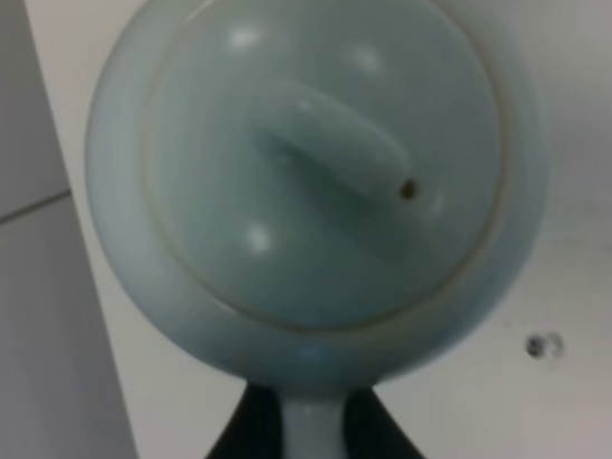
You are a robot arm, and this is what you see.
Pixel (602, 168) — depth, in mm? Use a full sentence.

Pixel (602, 168) sits 230 mm from the camera.

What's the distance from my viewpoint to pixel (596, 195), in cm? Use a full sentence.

The depth of pixel (596, 195) is 23 cm.

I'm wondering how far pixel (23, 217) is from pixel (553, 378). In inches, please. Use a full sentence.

The distance of pixel (553, 378) from pixel (23, 217) is about 12 in.

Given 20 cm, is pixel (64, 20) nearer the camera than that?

no

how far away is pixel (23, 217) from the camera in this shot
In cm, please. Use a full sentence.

The estimated depth of pixel (23, 217) from the camera is 40 cm.

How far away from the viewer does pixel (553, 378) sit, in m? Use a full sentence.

The camera is separated from pixel (553, 378) by 0.26 m.

